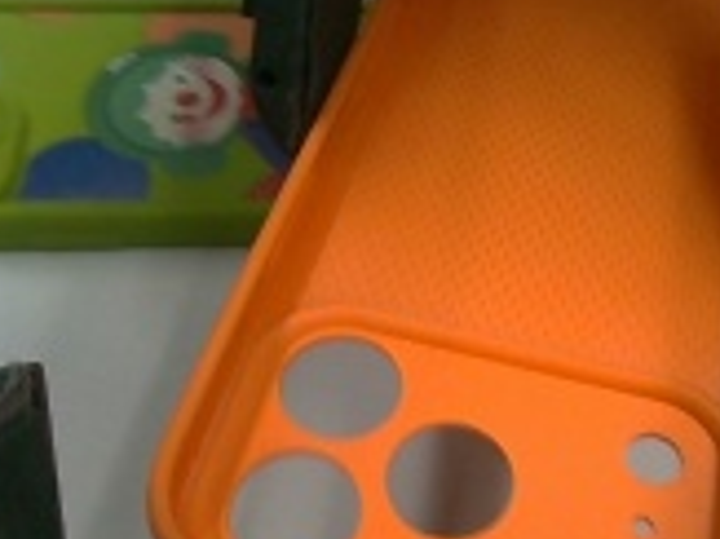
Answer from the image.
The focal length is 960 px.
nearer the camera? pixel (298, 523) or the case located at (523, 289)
I'd say the case located at (523, 289).
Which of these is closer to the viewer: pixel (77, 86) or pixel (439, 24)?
It looks like pixel (439, 24) is nearer.
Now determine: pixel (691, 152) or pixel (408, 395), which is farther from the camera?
My answer is pixel (691, 152).
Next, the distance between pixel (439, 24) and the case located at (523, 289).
That's roughly 57mm.
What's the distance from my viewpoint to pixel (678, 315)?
Estimated at 137mm.
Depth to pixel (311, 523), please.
It's 192mm away.
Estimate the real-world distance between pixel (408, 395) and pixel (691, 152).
Looks like 65mm.
